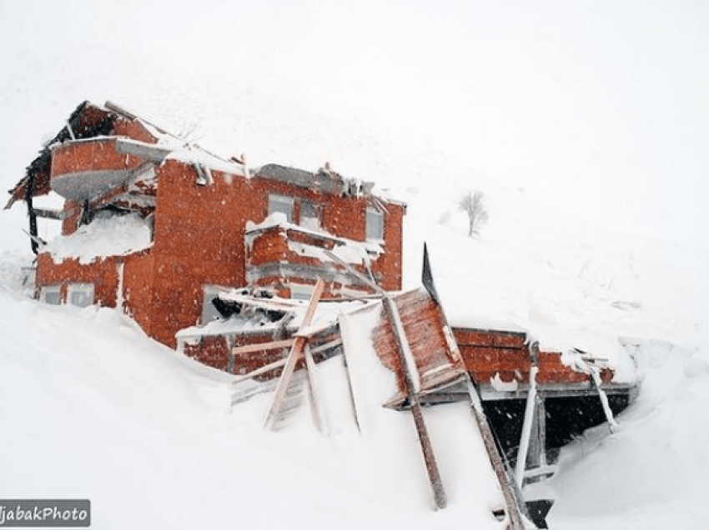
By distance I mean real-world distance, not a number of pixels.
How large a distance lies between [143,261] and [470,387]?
40.3 ft

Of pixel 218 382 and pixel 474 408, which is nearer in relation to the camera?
pixel 474 408

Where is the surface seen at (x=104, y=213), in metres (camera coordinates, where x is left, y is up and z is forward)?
(9.56, 1.96, 20.95)

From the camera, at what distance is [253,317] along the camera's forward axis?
44.5ft

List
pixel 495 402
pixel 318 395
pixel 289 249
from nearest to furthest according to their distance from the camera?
1. pixel 318 395
2. pixel 495 402
3. pixel 289 249

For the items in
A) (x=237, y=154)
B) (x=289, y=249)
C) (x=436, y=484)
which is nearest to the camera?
(x=436, y=484)

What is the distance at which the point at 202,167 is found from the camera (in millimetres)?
18125

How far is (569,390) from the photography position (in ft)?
44.4

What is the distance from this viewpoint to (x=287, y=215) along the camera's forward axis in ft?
66.2

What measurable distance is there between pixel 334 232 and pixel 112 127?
9830 mm

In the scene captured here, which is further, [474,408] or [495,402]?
[495,402]

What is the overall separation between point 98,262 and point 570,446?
16061 millimetres

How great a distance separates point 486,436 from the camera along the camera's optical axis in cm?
820

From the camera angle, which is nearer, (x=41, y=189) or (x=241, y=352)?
(x=241, y=352)

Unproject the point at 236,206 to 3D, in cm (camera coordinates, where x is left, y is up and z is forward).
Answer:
(407, 203, 1888)

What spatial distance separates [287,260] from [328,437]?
985 cm

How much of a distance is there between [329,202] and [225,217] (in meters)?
4.45

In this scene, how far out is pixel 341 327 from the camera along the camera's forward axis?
9.66 metres

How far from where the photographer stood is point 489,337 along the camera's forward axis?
429 inches

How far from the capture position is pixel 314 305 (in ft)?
33.8

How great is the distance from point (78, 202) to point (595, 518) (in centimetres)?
2142

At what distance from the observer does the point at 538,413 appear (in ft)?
42.7

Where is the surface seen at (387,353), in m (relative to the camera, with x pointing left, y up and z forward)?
(-0.55, -1.48, 9.09)
